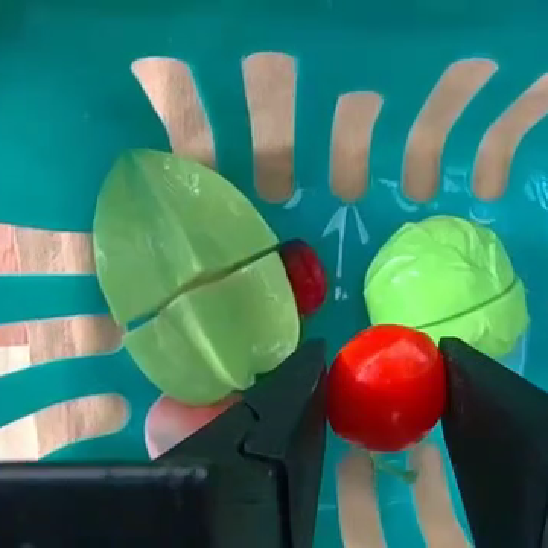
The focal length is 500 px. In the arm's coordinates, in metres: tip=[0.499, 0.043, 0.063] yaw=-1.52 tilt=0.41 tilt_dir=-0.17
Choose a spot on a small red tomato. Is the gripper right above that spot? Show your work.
Small red tomato: pixel (388, 382)
Where the gripper would land: (391, 364)
Error right in the picture ≈ -0.003 m
Error up in the picture ≈ -0.002 m
Picture right, in the arm's axes = (cos(yaw), sin(yaw)) = (cos(-1.52), sin(-1.52)) = (0.051, -0.999)
Picture up, in the arm's axes = (-sin(yaw), cos(yaw)) = (0.999, 0.051)
Move = error right · picture right + error up · picture up = -0.003 · (0.051, -0.999) + (-0.002) · (0.999, 0.051) = (-0.002, 0.003) m
New position = tip + move = (0.499, 0.043) + (-0.002, 0.003) = (0.497, 0.046) m
Distance to move = √((-0.002)² + 0.003²) = 0.004 m
Lined up (within 0.02 m)? 0.004 < 0.02, so yes
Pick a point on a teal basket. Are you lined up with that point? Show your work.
Teal basket: pixel (2, 105)
Where the gripper would land: (391, 364)
Error right in the picture ≈ -0.085 m
Error up in the picture ≈ 0.056 m
Picture right, in the arm's axes = (cos(yaw), sin(yaw)) = (cos(-1.52), sin(-1.52)) = (0.051, -0.999)
Picture up, in the arm's axes = (-sin(yaw), cos(yaw)) = (0.999, 0.051)
Move = error right · picture right + error up · picture up = -0.085 · (0.051, -0.999) + 0.056 · (0.999, 0.051) = (0.052, 0.088) m
New position = tip + move = (0.499, 0.043) + (0.052, 0.088) = (0.551, 0.131) m
Distance to move = √(0.052² + 0.088²) = 0.102 m
Lined up (within 0.02 m)? 0.102 ≥ 0.02, so no
